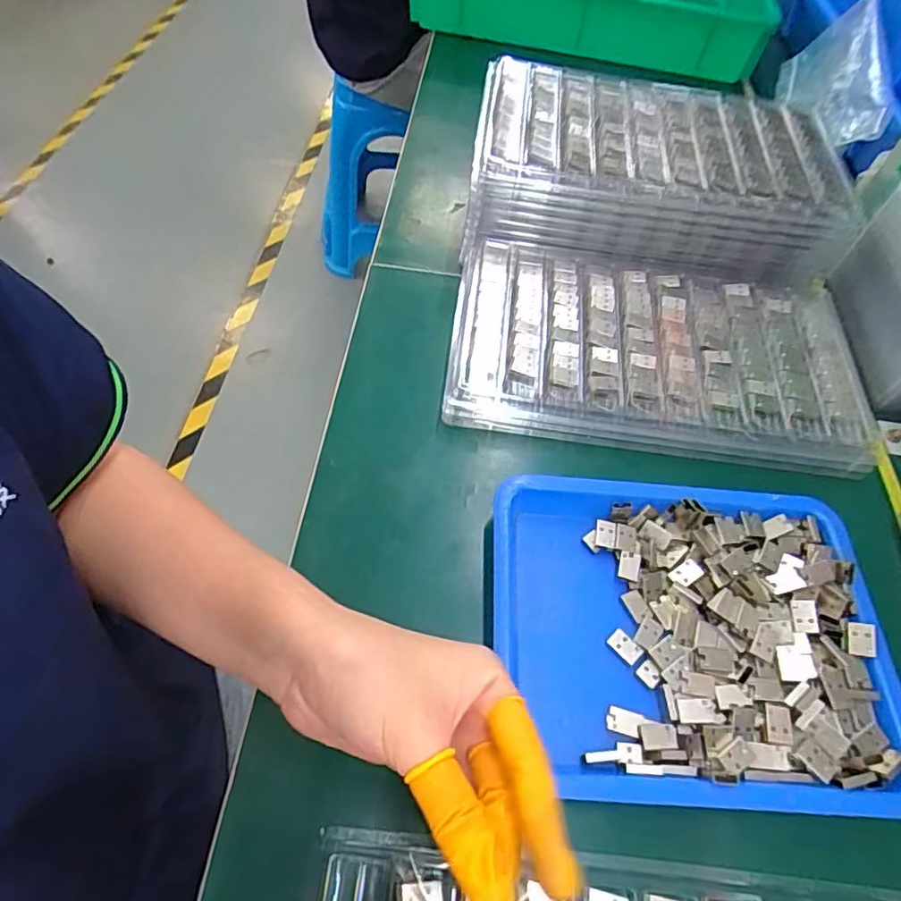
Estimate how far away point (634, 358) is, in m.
0.43
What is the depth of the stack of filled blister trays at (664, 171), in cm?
49.8
